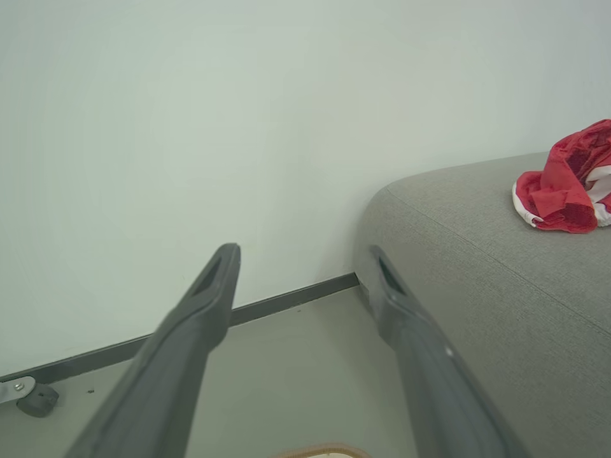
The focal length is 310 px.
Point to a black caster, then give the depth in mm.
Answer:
(37, 399), 517 mm

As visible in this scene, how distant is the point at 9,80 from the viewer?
1.219ft

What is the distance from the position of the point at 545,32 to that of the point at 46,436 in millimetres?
1307

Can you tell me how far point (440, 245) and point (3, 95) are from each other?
2.102ft

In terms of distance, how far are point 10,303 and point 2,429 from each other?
242mm

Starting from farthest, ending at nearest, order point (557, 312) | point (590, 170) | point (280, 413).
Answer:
1. point (280, 413)
2. point (590, 170)
3. point (557, 312)

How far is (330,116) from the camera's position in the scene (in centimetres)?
58.8

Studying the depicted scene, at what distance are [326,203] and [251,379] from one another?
400 mm

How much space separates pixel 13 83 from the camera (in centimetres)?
37.4

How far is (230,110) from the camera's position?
50.7 cm

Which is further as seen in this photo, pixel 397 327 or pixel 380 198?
pixel 380 198

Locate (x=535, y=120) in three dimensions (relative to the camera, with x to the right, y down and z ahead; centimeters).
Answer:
(61.9, -29.2, 83.9)

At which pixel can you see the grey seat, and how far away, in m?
(526,285), 0.392 m

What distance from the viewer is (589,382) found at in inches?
12.70

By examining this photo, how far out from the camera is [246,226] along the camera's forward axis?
628mm

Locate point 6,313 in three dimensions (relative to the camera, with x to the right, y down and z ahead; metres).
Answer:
(-0.513, 0.144, 0.497)

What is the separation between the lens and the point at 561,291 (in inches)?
14.51

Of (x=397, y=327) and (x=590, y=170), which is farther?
(x=590, y=170)

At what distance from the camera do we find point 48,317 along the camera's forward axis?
535 mm
